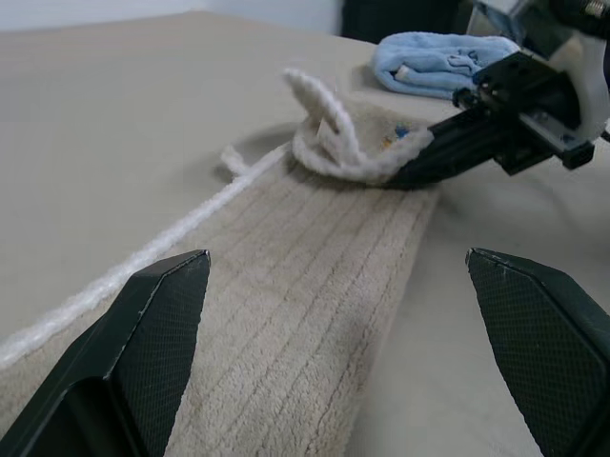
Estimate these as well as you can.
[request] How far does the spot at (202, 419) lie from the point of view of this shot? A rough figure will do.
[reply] about 12 centimetres
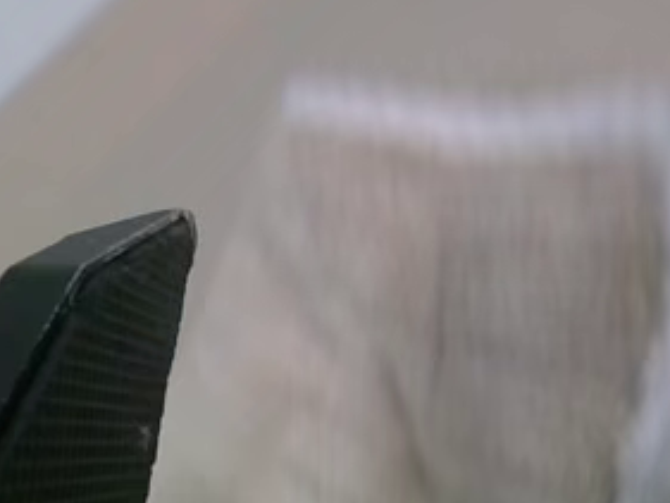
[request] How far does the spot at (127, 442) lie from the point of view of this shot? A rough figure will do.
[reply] about 9 centimetres
